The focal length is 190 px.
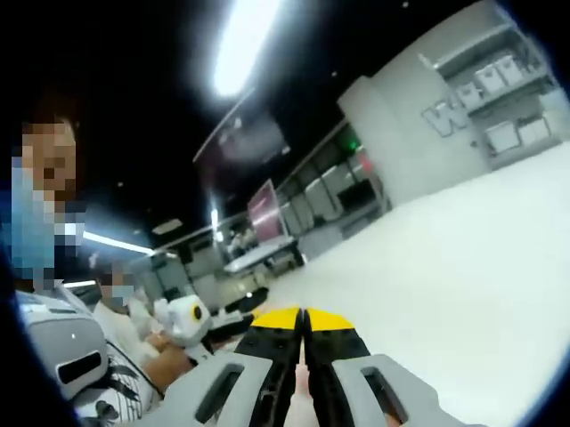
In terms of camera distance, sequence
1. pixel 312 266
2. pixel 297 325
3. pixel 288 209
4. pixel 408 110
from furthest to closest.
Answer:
pixel 288 209 → pixel 408 110 → pixel 312 266 → pixel 297 325

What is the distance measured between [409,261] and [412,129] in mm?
2670

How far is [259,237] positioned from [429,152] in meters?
2.54

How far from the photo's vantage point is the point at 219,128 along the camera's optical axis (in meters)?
0.78

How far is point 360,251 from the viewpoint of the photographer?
0.62 metres

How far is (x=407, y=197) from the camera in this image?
2.35 metres

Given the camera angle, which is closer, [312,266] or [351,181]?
[312,266]

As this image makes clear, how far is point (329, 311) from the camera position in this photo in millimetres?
319

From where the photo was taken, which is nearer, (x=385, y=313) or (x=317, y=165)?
(x=385, y=313)

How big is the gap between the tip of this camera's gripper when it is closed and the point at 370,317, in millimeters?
178

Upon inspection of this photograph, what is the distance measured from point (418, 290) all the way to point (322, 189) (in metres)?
4.23

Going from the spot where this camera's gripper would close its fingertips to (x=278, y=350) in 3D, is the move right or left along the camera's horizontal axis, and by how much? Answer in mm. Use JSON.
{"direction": "left", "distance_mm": 19}

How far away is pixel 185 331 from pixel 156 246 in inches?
187.99

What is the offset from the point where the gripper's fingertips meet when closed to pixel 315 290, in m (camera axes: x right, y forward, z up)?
(0.035, 0.334, -0.125)

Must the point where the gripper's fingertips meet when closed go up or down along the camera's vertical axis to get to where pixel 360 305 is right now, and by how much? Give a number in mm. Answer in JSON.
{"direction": "down", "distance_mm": 93}

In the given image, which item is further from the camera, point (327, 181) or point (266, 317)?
point (327, 181)

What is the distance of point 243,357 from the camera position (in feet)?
0.17

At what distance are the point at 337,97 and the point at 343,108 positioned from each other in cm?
28.5

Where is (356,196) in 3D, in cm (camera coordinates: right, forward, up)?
(98.9, 303.5, 41.3)

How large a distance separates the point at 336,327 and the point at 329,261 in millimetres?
623

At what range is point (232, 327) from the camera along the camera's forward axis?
0.27m

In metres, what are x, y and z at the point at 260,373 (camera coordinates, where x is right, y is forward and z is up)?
(-0.012, 0.045, -0.050)

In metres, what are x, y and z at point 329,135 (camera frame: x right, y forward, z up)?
(0.686, 3.672, 1.810)

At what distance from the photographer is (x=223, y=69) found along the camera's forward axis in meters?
1.20

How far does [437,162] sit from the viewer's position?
1988 mm

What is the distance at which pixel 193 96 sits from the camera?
65.03 inches

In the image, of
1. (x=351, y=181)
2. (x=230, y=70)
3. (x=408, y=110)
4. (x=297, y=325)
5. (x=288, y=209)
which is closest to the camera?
(x=297, y=325)
